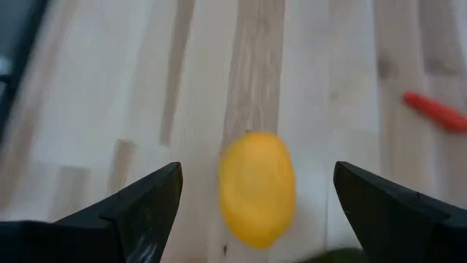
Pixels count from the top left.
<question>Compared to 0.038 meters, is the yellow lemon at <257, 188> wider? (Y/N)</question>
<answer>Y</answer>
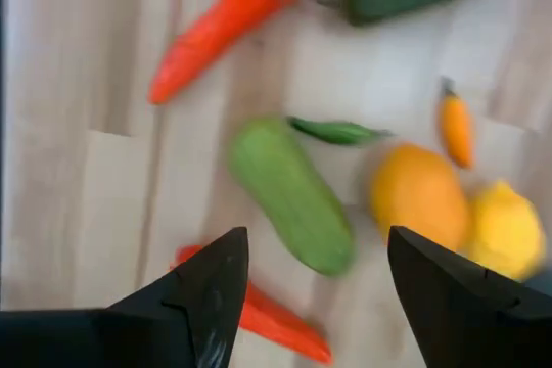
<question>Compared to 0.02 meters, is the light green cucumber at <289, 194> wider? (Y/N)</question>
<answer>Y</answer>
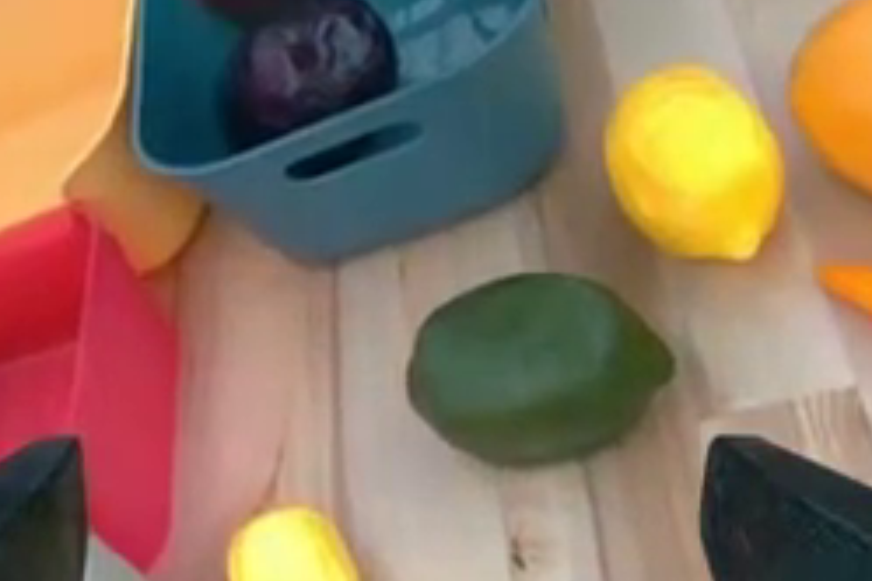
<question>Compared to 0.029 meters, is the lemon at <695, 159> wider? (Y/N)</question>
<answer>Y</answer>
